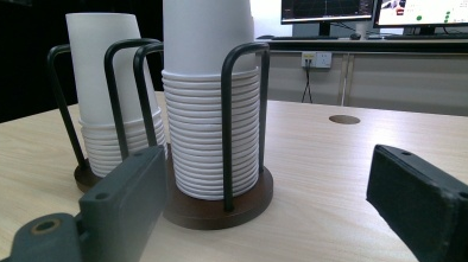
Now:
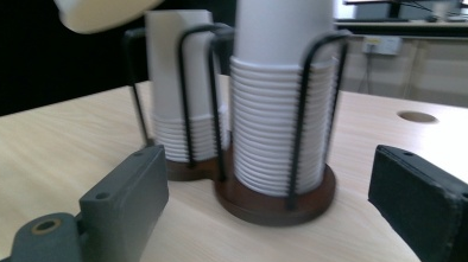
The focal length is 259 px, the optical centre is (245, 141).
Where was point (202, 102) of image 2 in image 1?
[137, 116]
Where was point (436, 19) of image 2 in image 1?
[358, 37]
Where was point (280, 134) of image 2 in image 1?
[212, 139]
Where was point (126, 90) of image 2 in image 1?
[56, 112]
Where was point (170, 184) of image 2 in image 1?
hidden
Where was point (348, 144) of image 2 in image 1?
[286, 147]
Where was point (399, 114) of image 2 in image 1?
[330, 118]
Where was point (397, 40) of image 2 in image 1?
[329, 55]
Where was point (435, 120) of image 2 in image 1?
[359, 121]
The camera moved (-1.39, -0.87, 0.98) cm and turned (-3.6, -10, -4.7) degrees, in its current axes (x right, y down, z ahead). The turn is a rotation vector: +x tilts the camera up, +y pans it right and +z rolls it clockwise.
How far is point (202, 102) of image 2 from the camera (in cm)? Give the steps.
Same point in image 1: (137, 116)
Lens distortion: small
With the camera's turn undone = (137, 116) rotated by (3.6, 10, 4.7) degrees = (189, 95)
Parallax in x = 189 - 202 = -13 px
Pixels from centre = 189 - 245 = -56 px
Depth = (focal length * move right - pixels from centre * move ahead) / parallax = (259 * (-1.39) - (-56) * 0.98) / (-13) = (-360.01 - (-54.88)) / (-13) = -305.13 / (-13) = 23.5 cm
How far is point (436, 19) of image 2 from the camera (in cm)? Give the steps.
Same point in image 1: (358, 37)
Lens distortion: small
With the camera's turn undone = (358, 37) rotated by (3.6, 10, 4.7) degrees = (432, 18)
Parallax in x = 432 - 436 = -4 px, too small to triangulate
Depth ≈ 131.3 cm
